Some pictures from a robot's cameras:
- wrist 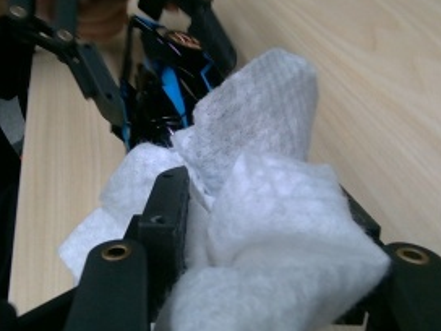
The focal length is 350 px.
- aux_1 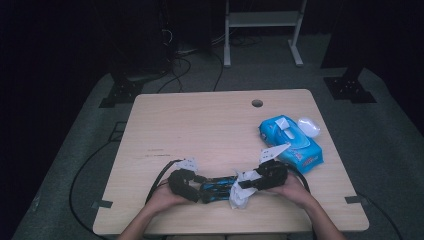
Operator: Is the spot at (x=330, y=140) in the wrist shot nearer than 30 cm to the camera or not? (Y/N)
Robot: Y
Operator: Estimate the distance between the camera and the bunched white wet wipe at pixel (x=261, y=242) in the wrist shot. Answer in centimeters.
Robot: 7.5 cm
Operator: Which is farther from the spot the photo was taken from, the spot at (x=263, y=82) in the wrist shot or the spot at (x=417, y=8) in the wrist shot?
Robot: the spot at (x=417, y=8) in the wrist shot
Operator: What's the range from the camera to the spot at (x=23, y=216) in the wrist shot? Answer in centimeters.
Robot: 20.8 cm
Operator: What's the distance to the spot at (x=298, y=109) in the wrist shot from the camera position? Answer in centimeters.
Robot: 10.5 cm
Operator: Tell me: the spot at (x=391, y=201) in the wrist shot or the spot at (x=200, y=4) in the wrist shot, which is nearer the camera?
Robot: the spot at (x=391, y=201) in the wrist shot
